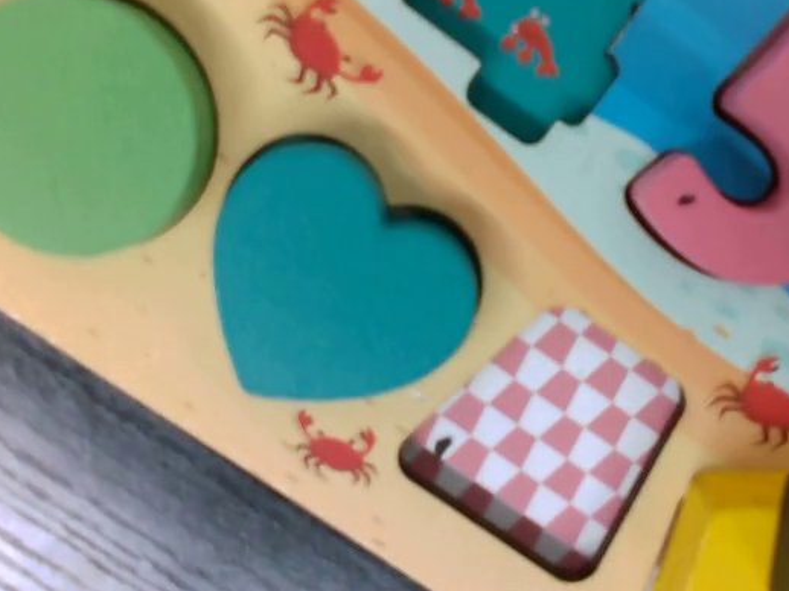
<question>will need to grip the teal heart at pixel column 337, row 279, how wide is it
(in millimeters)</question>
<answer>35 millimeters.</answer>
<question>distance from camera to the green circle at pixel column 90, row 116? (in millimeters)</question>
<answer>116 millimeters.</answer>
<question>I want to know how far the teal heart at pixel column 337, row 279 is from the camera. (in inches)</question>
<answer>4.7 inches.</answer>
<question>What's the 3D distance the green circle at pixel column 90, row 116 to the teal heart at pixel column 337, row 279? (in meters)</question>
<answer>0.037 meters.</answer>
